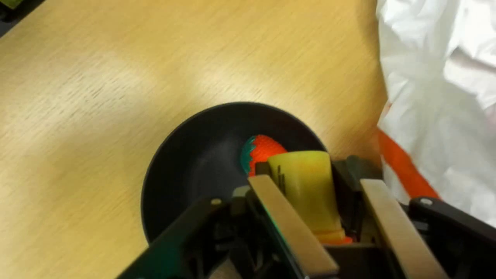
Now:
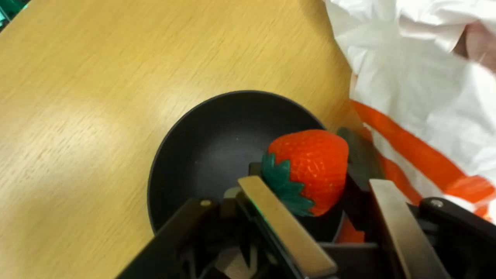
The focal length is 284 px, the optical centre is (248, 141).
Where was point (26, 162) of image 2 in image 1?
[60, 117]
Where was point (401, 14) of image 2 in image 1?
[457, 48]
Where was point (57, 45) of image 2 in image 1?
[107, 11]
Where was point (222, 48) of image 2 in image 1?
[263, 45]
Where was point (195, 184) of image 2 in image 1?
[207, 172]
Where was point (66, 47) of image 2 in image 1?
[114, 14]
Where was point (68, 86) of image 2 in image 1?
[109, 53]
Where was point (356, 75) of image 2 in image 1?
[390, 104]
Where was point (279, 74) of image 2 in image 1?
[313, 83]
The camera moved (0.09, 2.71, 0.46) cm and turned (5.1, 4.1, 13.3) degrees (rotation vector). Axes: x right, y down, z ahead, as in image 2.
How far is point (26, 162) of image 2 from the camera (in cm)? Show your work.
Match in image 1: (60, 117)
Lens distortion: small
Without the rotation = (60, 117) rotated by (-5.1, -4.1, -13.3) degrees = (31, 190)
Parallax in y = 190 - 162 = 28 px
Pixels from centre = 190 - 141 = 49 px
Depth = (focal length * move down - pixels from centre * move ahead) / parallax = (284 * 2.71 - 49 * 0.46) / 28 = (769.64 - 22.54) / 28 = 747.1 / 28 = 26.7 cm
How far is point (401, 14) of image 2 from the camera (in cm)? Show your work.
Match in image 1: (457, 48)
Lens distortion: small
Without the rotation = (457, 48) rotated by (-5.1, -4.1, -13.3) degrees = (400, 39)
Parallax in y = 39 - 14 = 25 px
Pixels from centre = 39 - 141 = -102 px
Depth = (focal length * move down - pixels from centre * move ahead) / parallax = (284 * 2.71 - (-102) * 0.46) / 25 = (769.64 - (-46.92)) / 25 = 816.56 / 25 = 32.7 cm
